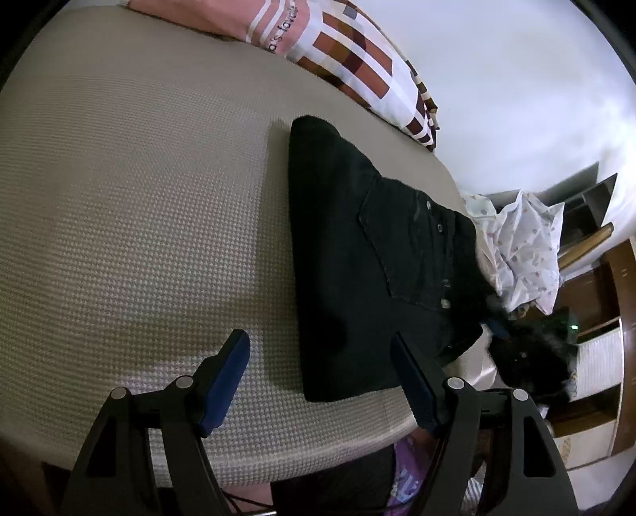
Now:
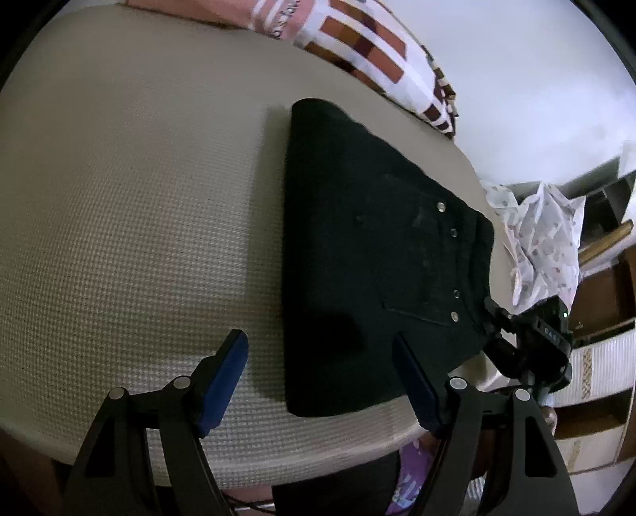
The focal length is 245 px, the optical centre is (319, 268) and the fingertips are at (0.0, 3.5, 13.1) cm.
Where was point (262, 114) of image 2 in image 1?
[265, 127]
